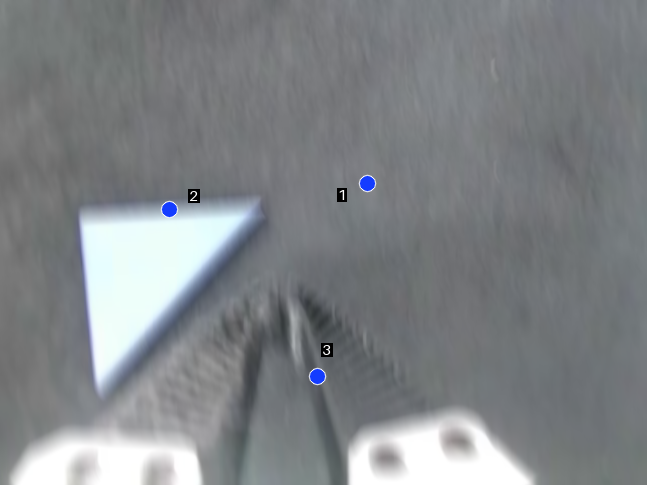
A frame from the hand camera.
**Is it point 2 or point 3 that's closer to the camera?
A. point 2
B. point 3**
B

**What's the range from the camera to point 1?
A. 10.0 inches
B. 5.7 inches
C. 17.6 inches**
B

